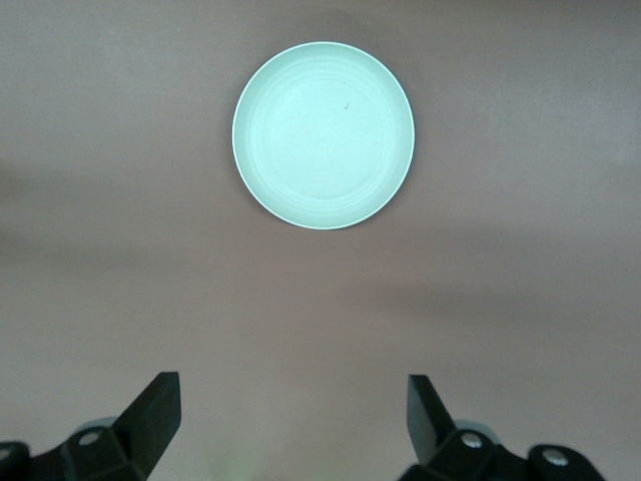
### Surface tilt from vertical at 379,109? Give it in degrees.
81 deg

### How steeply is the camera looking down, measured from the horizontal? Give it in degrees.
75 deg

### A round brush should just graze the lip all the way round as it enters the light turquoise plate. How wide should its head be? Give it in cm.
21.5 centimetres

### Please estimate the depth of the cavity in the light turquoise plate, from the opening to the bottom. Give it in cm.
1.5 centimetres

